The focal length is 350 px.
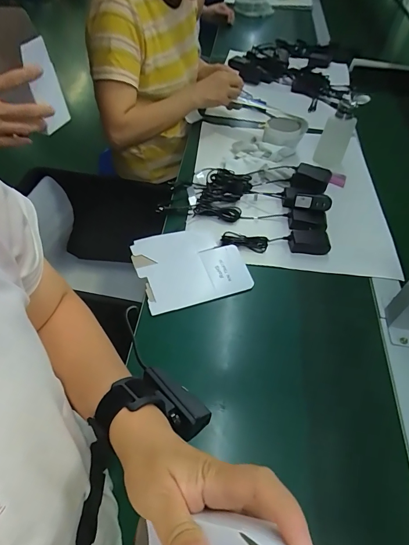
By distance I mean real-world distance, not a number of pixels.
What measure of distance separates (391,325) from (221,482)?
499 mm

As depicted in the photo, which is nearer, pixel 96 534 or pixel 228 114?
pixel 96 534

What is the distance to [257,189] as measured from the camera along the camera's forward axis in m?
0.81

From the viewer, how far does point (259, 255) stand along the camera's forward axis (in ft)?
2.23

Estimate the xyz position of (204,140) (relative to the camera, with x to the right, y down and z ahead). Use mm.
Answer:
(-3, -333, 927)

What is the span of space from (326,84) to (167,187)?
641 mm

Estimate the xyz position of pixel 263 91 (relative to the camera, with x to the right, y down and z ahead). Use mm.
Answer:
(182, -564, 1171)

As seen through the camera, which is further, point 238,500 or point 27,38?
point 27,38

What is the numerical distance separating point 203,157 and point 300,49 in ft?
2.13

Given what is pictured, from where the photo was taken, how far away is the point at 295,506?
16.6 centimetres

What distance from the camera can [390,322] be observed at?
1.934ft

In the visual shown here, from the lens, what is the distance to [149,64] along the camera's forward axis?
0.82 meters

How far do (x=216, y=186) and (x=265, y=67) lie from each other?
0.60 metres

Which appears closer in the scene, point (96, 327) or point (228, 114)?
point (96, 327)

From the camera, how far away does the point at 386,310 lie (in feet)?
1.99

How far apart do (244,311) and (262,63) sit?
91.2 cm

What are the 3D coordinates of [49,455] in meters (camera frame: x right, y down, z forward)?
(-0.093, 0.110, 0.193)

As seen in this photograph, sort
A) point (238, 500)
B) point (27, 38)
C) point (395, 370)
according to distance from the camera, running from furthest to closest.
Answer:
point (395, 370) > point (27, 38) > point (238, 500)

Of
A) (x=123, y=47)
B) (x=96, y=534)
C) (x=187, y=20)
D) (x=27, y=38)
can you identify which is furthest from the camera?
(x=187, y=20)

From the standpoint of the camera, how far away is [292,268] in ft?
2.20

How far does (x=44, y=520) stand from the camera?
19.3 cm

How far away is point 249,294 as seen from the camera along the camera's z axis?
24.57 inches

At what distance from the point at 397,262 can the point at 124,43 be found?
2.287 ft
